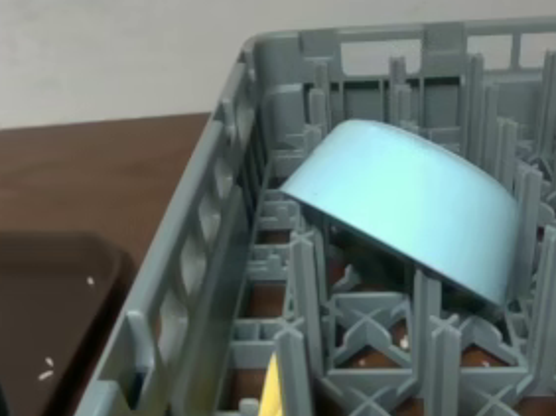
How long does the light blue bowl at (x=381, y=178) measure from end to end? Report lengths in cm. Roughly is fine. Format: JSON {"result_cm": 10}
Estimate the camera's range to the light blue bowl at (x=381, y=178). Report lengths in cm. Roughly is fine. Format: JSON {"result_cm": 26}
